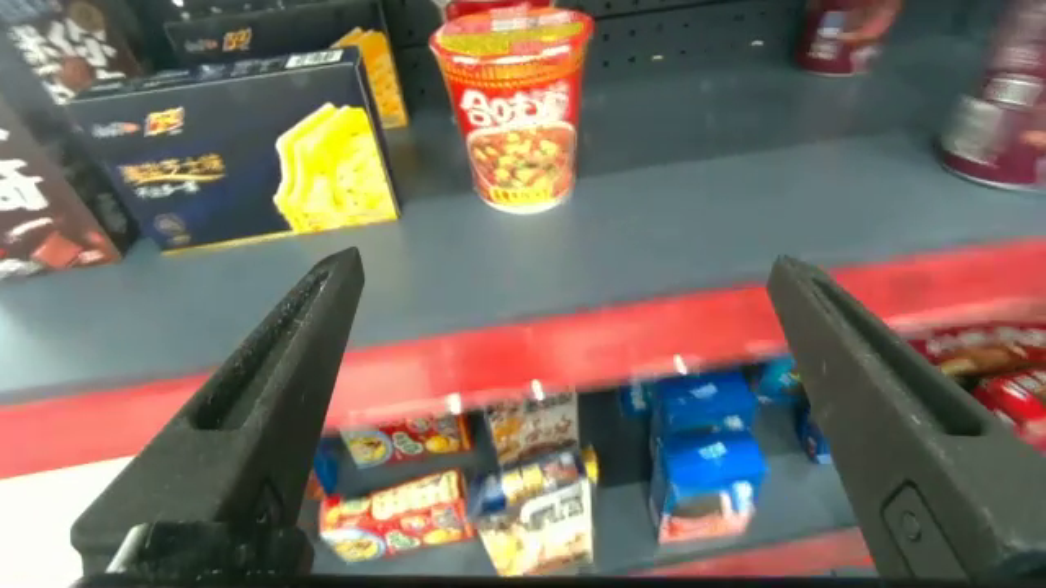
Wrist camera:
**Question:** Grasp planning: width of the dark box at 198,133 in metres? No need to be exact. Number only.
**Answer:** 0.10

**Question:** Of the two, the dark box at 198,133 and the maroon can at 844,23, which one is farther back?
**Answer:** maroon can

